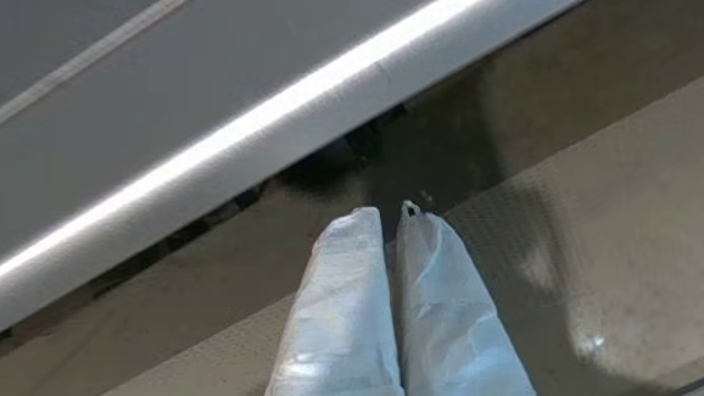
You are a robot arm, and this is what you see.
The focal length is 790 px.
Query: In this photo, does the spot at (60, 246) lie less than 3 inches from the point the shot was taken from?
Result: No
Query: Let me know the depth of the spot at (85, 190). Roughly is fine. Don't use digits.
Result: Four inches
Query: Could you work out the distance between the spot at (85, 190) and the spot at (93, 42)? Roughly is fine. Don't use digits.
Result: One inch
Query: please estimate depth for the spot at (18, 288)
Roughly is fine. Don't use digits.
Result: Four inches
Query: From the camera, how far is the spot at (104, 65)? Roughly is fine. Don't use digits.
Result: Four inches
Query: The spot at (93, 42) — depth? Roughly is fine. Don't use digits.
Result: Five inches
